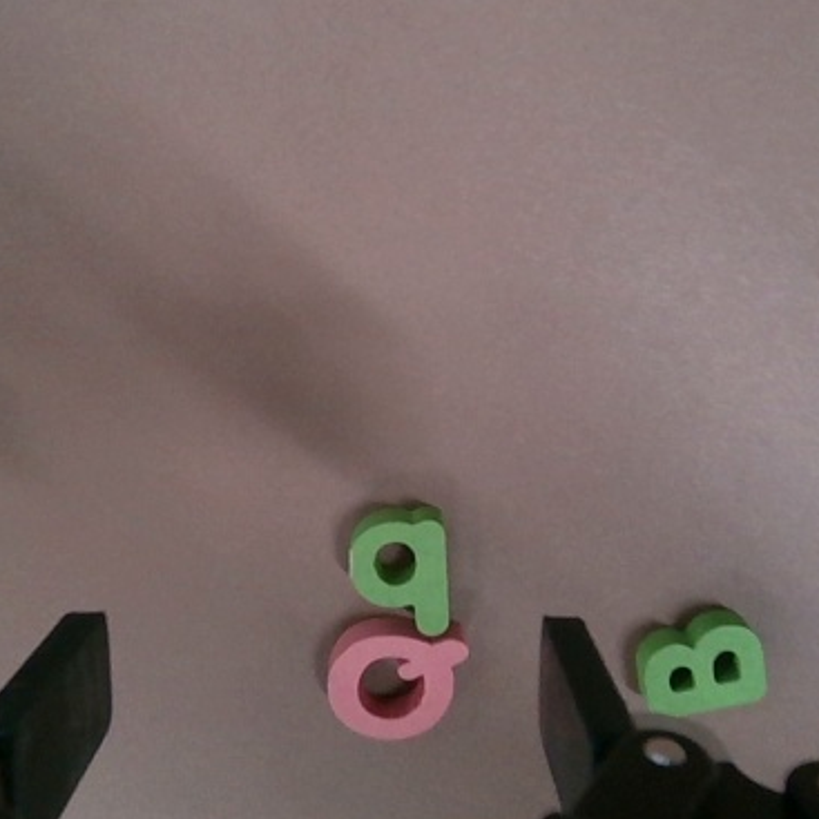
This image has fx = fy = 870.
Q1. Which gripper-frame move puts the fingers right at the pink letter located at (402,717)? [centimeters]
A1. right by 1.7 cm, down by 3.9 cm, forward by 5.7 cm

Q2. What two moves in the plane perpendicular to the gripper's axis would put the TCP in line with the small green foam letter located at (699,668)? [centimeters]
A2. right by 9.3 cm, down by 2.4 cm

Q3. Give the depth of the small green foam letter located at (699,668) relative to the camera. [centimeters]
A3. 22.0 cm

